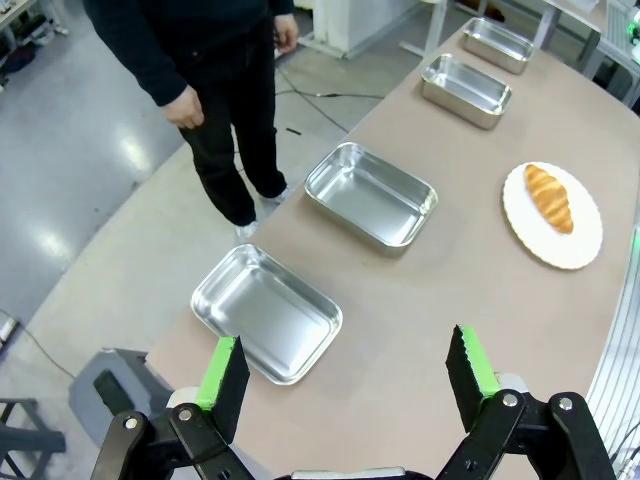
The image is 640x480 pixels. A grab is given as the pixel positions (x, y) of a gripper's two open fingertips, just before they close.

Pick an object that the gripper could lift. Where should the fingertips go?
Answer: [[272, 284], [290, 263]]

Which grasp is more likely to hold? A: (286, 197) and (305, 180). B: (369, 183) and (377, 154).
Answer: B

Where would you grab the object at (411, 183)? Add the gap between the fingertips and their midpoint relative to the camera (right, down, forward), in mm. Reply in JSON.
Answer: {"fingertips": [[355, 252], [370, 225]], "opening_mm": 51, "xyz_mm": [64, -10, 538]}

